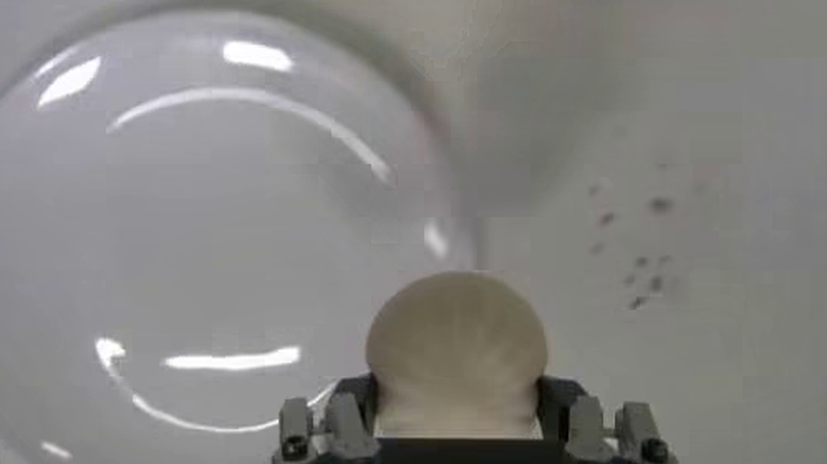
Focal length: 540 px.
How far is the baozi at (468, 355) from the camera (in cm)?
21.7
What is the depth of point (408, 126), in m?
0.34
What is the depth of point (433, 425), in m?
0.21
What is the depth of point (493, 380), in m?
0.21
